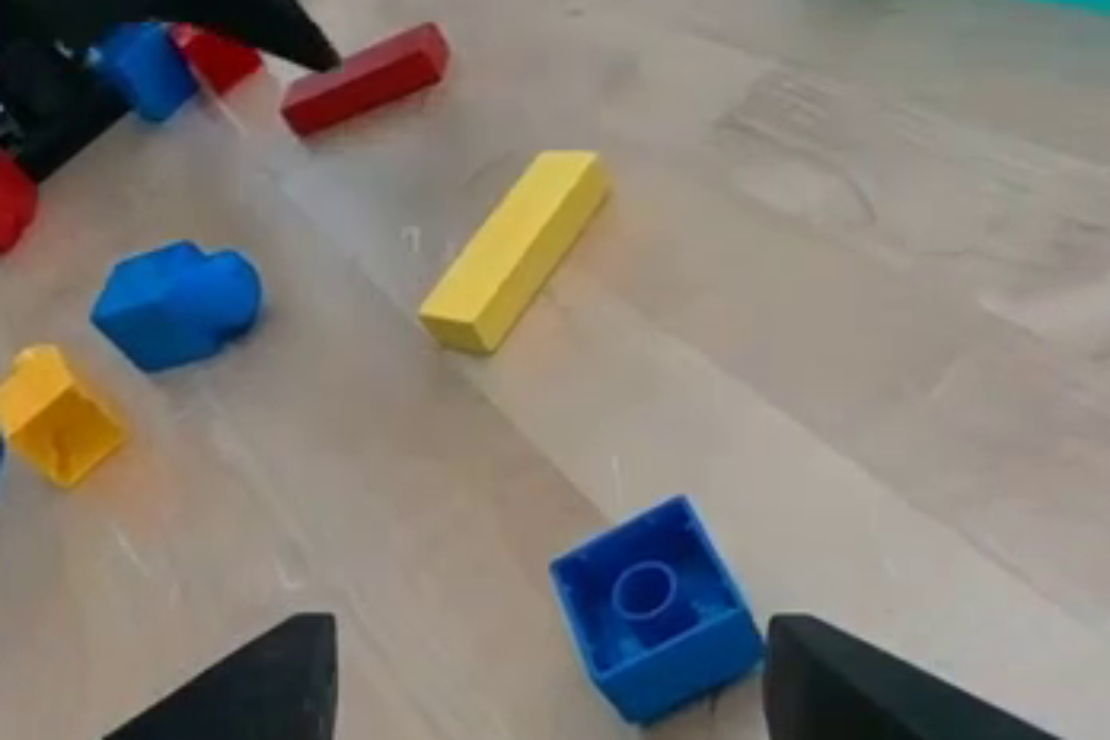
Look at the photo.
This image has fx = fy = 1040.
Is the sign of range_to(the blue block seen at x=661, y=623) minus range_to(the yellow bar seen at x=486, y=291) negative or positive?
Answer: Negative.
Flicking between left and right images of a stereo camera here, which would appear to jump less: the blue block seen at x=661, y=623 or the small blue cube seen at x=138, y=59?
Answer: The small blue cube.
To slide the yellow bar seen at x=486, y=291 toward the small blue cube seen at x=138, y=59, which way should I push it, right or left, from the camera's view?
Answer: Left.
Knock the blue block seen at x=661, y=623 into the yellow bar seen at x=486, y=291: which way does the yellow bar seen at x=486, y=291 go on camera, right or left?
Answer: Left.
Wiping the photo from its left edge toward its right edge, which gets reached sooner, the blue block seen at x=661, y=623 or the small blue cube seen at x=138, y=59?
Answer: The small blue cube.
